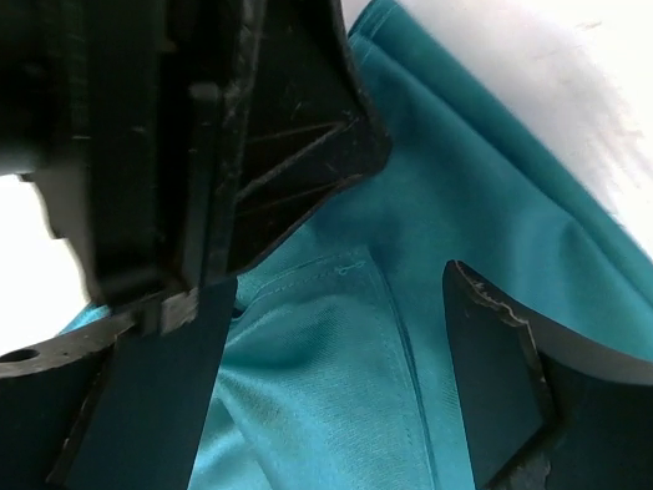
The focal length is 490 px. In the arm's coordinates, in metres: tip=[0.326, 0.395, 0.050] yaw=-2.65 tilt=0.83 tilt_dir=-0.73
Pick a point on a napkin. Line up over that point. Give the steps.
Napkin: pixel (333, 434)
Spot straight below the gripper: (370, 252)
Error right in the picture ≈ -0.016 m
Error up in the picture ≈ -0.077 m
Picture right, in the arm's axes = (cos(yaw), sin(yaw)) = (cos(-2.65), sin(-2.65)) = (-0.882, -0.472)
Picture up, in the arm's axes = (-sin(yaw), cos(yaw)) = (0.472, -0.882)
Move = error right × picture right + error up × picture up = -0.016 × (-0.882, -0.472) + (-0.077) × (0.472, -0.882) = (-0.022, 0.075) m
New position = tip + move = (0.326, 0.395) + (-0.022, 0.075) = (0.304, 0.470) m
Length of the move = √((-0.022)² + 0.075²) = 0.078 m
Lined up already (within 0.02 m)? 0.078 ≥ 0.02, so no
